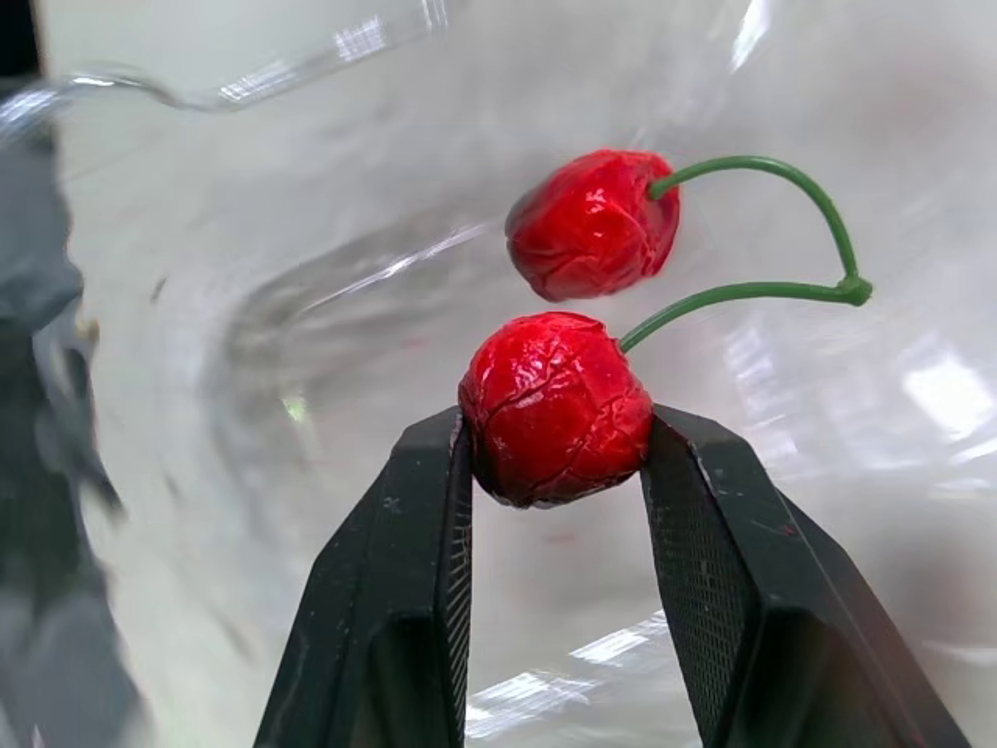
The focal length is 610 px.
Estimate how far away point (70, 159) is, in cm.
16.7
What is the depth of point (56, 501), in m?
0.16
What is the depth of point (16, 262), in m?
0.17
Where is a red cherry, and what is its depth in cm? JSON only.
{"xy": [555, 405], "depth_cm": 8.4}
